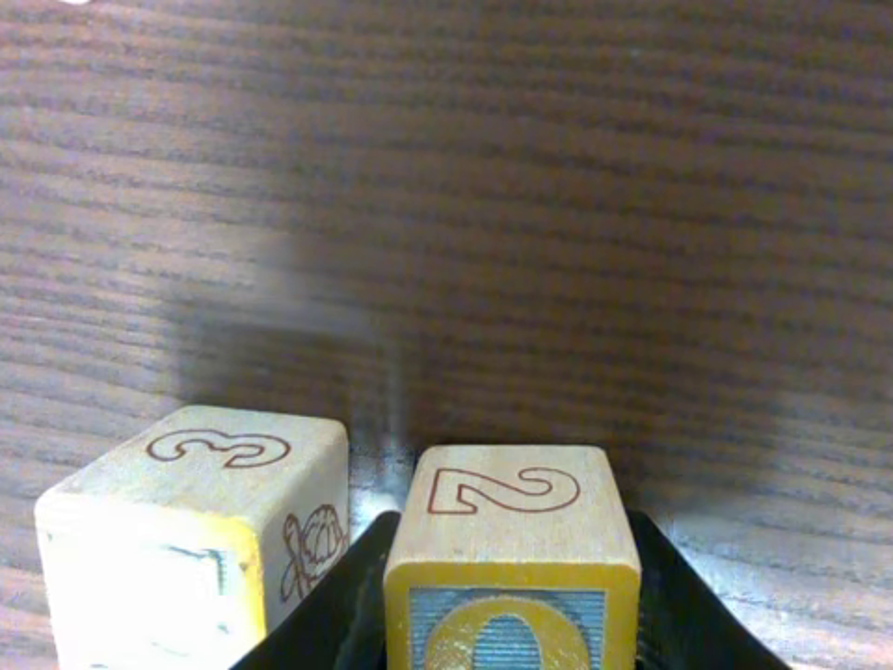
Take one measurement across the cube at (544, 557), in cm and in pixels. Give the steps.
True span ≈ 2.9 cm
Edge pixels: (389, 557), (637, 557)
Span in pixels = 637 - 389 = 248 px
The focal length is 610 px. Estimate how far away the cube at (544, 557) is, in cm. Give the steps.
Distance from the camera = focal length · true span / span in pixels = 610 · 2.9 / 248 = 7.1 cm
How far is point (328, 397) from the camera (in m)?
0.10
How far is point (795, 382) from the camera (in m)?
0.09
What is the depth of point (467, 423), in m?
0.10
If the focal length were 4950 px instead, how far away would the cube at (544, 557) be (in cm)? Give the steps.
Distance from the camera = focal length · true span / span in pixels = 4950 · 2.9 / 248 = 57.9 cm
